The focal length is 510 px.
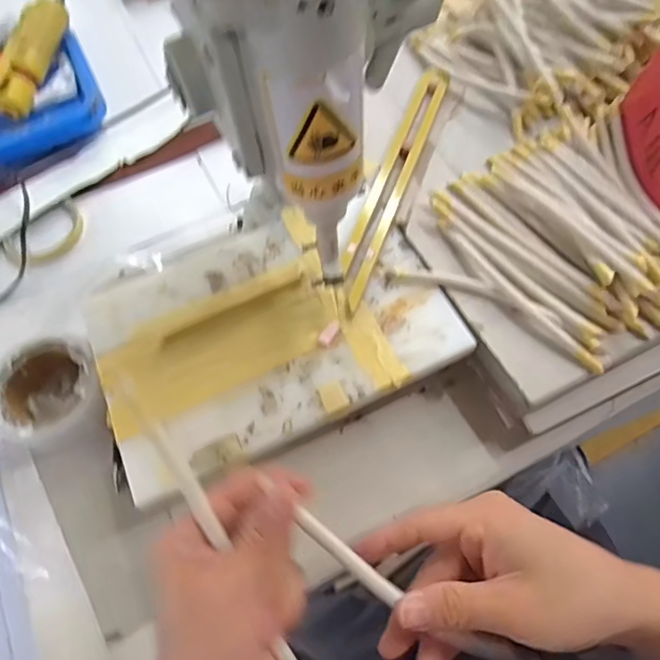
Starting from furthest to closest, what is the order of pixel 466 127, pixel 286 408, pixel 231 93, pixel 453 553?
pixel 466 127 → pixel 286 408 → pixel 453 553 → pixel 231 93

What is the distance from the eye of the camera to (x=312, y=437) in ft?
1.527

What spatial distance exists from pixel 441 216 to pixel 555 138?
0.453 ft

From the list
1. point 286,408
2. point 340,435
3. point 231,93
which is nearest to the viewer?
point 231,93

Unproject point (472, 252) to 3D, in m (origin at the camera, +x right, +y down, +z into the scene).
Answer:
(0.126, -0.069, 0.456)

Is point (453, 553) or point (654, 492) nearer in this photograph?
point (453, 553)

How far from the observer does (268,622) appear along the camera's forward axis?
263 millimetres

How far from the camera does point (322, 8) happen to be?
215 millimetres

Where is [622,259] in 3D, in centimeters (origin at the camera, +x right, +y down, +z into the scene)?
(22.9, -5.6, 40.2)

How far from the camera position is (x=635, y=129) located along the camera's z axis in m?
0.467

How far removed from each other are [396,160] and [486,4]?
0.717ft

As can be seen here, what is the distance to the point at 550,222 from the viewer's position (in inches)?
17.85

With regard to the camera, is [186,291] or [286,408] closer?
[286,408]

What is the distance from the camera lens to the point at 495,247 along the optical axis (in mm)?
458

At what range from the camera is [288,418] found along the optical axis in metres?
0.411

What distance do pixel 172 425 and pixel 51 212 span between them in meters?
0.338

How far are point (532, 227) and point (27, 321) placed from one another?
0.515 m

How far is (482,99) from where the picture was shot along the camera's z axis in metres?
0.549

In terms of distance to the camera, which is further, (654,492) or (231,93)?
(654,492)

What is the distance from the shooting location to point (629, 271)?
0.398 m

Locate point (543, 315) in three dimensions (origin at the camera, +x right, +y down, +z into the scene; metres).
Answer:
(0.177, -0.012, 0.425)

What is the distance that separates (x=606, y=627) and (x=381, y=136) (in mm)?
454

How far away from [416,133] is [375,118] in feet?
0.170
